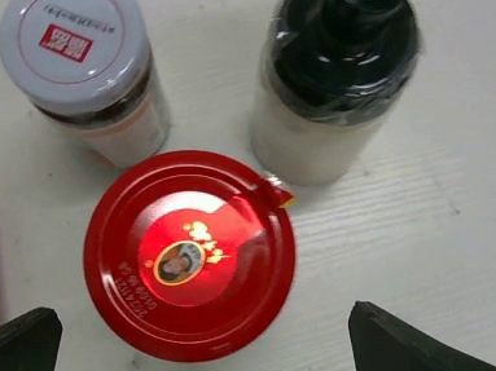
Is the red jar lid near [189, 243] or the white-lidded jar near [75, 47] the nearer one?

The red jar lid

